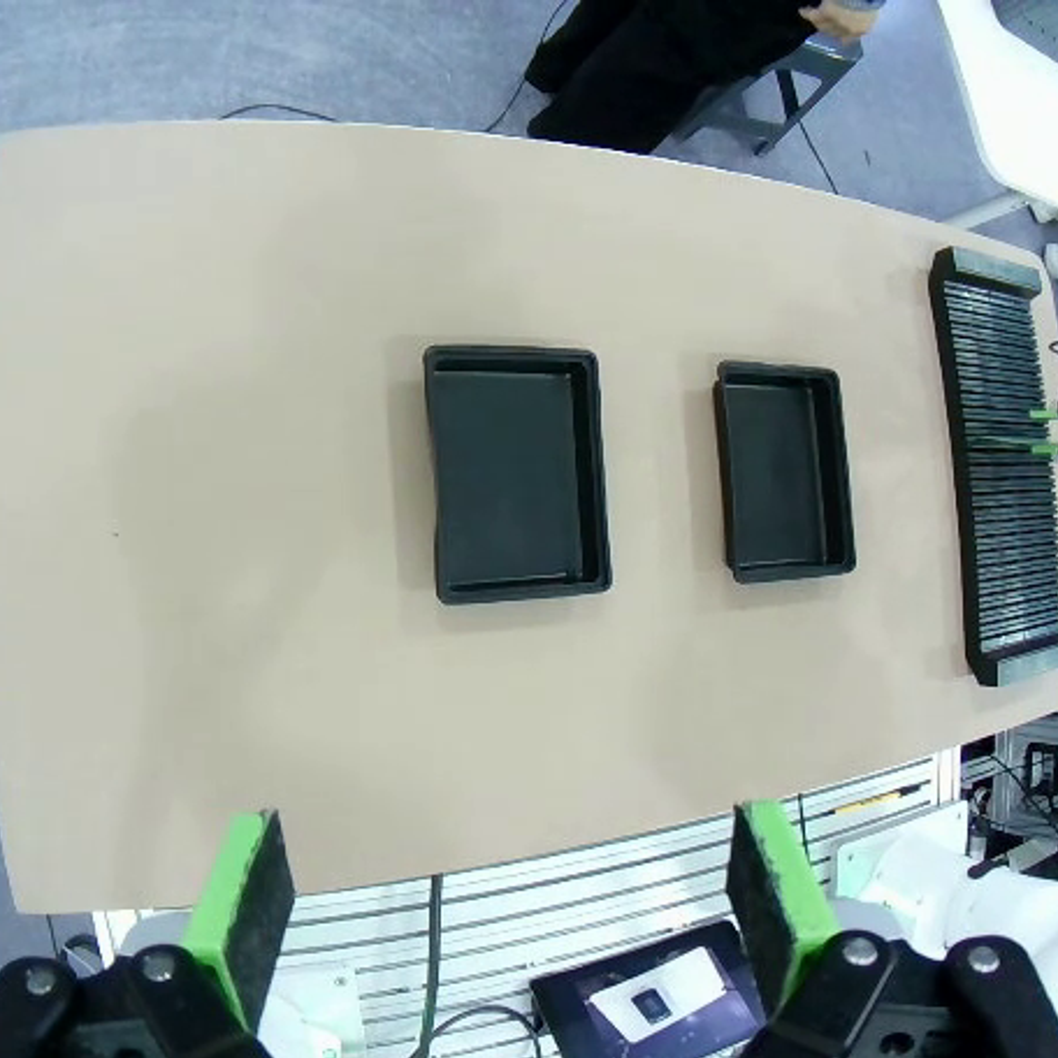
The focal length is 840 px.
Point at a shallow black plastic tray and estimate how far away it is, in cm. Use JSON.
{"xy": [516, 411], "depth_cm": 64.5}
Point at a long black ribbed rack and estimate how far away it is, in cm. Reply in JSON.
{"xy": [980, 291], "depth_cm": 81.8}
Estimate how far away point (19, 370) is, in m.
0.517
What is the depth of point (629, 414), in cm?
68.2
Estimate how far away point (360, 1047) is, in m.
0.720
